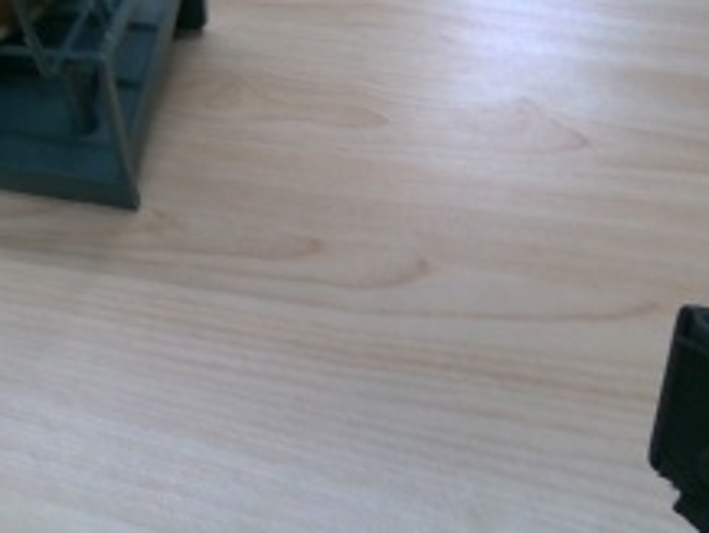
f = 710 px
<question>depth from camera for the spot at (x=694, y=145)
[inches]</question>
<answer>10.0 in</answer>
<question>depth from camera for the spot at (x=485, y=501)
[inches]</question>
<answer>7.1 in</answer>
<question>depth from camera for the spot at (x=115, y=407)
[inches]</question>
<answer>7.3 in</answer>
